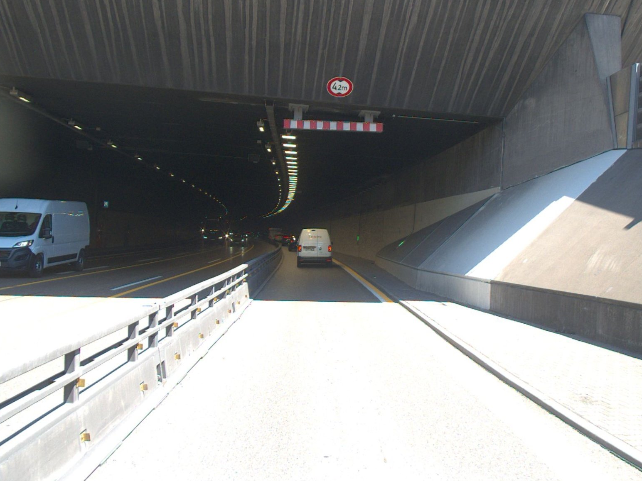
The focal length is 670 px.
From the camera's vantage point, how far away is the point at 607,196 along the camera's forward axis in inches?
532

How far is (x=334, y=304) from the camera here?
50.0 feet

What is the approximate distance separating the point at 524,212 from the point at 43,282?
1421 cm

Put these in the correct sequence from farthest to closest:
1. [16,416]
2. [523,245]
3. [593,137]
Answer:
[593,137]
[523,245]
[16,416]

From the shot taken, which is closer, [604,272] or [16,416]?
[16,416]

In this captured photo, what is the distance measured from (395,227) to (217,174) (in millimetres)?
14994

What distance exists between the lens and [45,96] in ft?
68.5

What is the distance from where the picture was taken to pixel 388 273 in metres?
26.6

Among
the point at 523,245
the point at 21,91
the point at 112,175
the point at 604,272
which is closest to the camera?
the point at 604,272

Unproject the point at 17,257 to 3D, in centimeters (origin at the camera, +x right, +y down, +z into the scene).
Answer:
(-969, 53, 2150)

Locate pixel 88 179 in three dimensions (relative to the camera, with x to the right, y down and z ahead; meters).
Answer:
(-17.10, -4.27, 49.47)

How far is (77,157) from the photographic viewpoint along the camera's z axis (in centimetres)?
3903

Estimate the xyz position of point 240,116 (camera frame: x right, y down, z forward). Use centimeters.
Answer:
(-267, -393, 2234)

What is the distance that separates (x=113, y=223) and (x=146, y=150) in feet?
85.9

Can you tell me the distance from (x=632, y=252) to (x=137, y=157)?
28.6 metres

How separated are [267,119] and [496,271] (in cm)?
1042

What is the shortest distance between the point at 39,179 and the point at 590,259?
35.5 metres

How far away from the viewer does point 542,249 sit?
45.5 ft

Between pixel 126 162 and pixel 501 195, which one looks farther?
pixel 126 162

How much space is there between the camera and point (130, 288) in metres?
18.2

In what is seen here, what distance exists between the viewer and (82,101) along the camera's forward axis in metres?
21.4

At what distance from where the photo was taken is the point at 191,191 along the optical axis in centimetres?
6821

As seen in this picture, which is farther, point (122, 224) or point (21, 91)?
point (122, 224)
